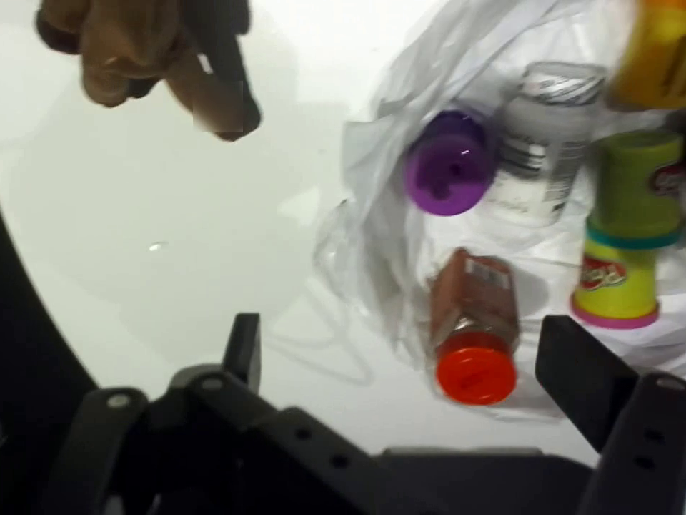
Regarding the picture, is the yellow can at [619, 283] down or up from the green can at [637, 182]?
=> down
The green can at [637, 182] stays where it is. Does the red-capped bottle at [478, 325] need to be moved left or right to reach it?
=> right
Is the width of the purple container at [448, 176] greater than 8 centimetres? Write 1 for yes and 0 for no.
=> 0
Hey, can you tell me if the red-capped bottle at [478, 325] is wider than 3 centimetres? Write 1 for yes and 0 for no.
=> 1
The orange-yellow can at [664, 60] is fixed in place; which horizontal direction should the white bottle at [535, 154] be shifted to reach it?
=> right
